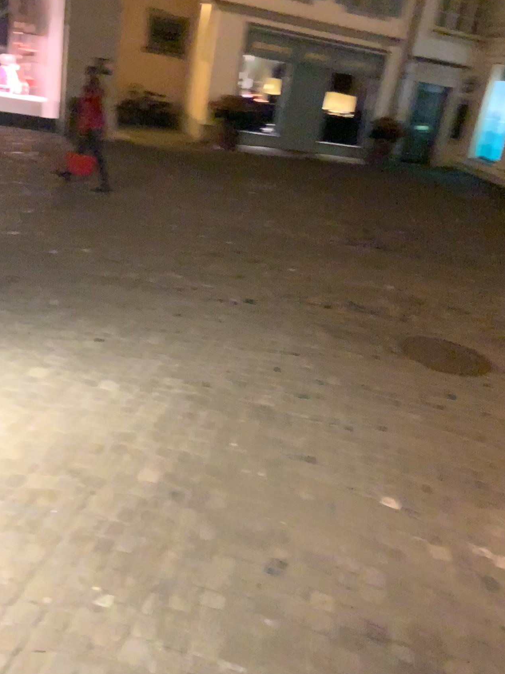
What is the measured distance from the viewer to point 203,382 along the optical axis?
3.97 meters

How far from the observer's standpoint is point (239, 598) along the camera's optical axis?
236cm

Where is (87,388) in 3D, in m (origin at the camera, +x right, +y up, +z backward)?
(-0.93, -0.29, -3.60)

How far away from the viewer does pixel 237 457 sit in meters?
3.25

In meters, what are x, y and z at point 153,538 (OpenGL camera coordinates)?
(-0.40, -0.81, -2.57)

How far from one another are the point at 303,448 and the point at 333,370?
114 centimetres

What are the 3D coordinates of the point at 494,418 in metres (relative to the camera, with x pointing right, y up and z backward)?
(1.61, -0.54, -4.24)

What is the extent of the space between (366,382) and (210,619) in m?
2.45

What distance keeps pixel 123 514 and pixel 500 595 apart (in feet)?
5.17

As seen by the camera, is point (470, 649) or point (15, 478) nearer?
point (470, 649)

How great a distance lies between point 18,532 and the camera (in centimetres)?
246

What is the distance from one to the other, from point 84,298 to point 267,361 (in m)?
1.53

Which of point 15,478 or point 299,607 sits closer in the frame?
point 299,607

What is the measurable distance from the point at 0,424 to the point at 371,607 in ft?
6.28

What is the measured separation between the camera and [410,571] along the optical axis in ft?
8.72

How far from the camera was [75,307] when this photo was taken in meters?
4.67

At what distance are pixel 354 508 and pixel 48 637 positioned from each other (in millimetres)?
1491

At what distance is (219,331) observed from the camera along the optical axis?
4778mm

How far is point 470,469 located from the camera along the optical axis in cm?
354

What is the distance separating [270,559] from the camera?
258cm
